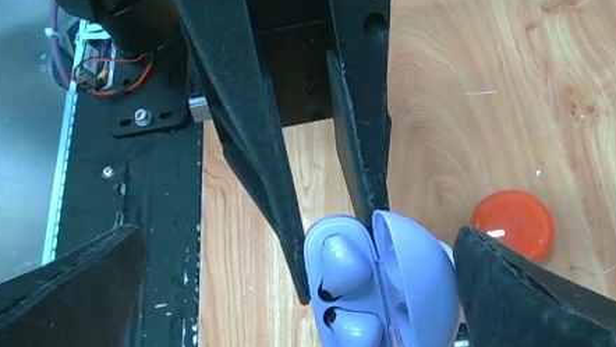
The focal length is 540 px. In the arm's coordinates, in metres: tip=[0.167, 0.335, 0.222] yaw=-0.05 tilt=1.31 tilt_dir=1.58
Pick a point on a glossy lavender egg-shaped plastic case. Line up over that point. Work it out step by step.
Glossy lavender egg-shaped plastic case: pixel (388, 284)
Going straight down, the gripper lands at: (304, 249)
Gap right in the picture ≈ 0.024 m
Gap up in the picture ≈ -0.010 m
Picture right, in the arm's axes = (cos(yaw), sin(yaw)) = (cos(-0.05), sin(-0.05)) = (0.999, -0.050)
Picture up, in the arm's axes = (-sin(yaw), cos(yaw)) = (0.050, 0.999)
Move = gap right × picture right + gap up × picture up = 0.024 × (0.999, -0.050) + (-0.010) × (0.050, 0.999) = (0.023, -0.011) m
New position = tip + move = (0.167, 0.335) + (0.023, -0.011) = (0.190, 0.324) m
Distance to move = √(0.023² + (-0.011)²) = 0.025 m
Lined up already (within 0.02 m)? 0.025 ≥ 0.02, so no
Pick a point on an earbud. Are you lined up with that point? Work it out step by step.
Earbud: pixel (357, 332)
Going straight down, the gripper lands at: (304, 249)
Gap right in the picture ≈ 0.014 m
Gap up in the picture ≈ -0.022 m
Picture right, in the arm's axes = (cos(yaw), sin(yaw)) = (cos(-0.05), sin(-0.05)) = (0.999, -0.050)
Picture up, in the arm's axes = (-sin(yaw), cos(yaw)) = (0.050, 0.999)
Move = gap right × picture right + gap up × picture up = 0.014 × (0.999, -0.050) + (-0.022) × (0.050, 0.999) = (0.013, -0.023) m
New position = tip + move = (0.167, 0.335) + (0.013, -0.023) = (0.180, 0.312) m
Distance to move = √(0.013² + (-0.023)²) = 0.026 m
Lined up (within 0.02 m)? 0.026 ≥ 0.02, so no
